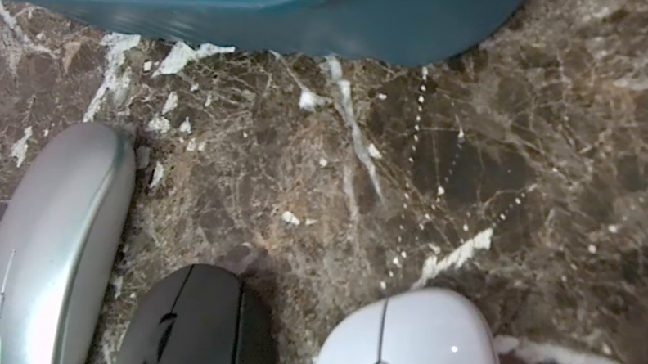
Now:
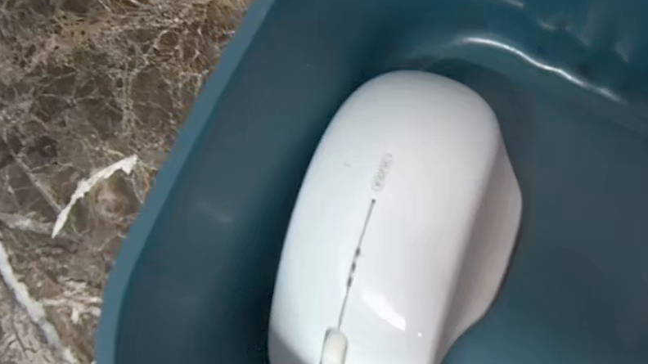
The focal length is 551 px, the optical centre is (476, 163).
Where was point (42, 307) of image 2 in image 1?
[16, 19]
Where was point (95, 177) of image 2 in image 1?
out of view
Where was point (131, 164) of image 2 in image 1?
out of view
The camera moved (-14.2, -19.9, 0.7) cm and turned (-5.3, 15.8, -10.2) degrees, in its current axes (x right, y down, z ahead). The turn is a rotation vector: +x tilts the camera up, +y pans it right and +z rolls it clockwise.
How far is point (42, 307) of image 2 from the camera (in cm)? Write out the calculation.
Match in image 1: (16, 19)
Lens distortion: small, but non-square pixels can throw off triangulation
Depth by eye ≈ 20.8 cm
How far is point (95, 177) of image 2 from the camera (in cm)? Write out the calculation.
Match in image 1: out of view, so can't triangulate
Depth by eye ≈ 21.5 cm
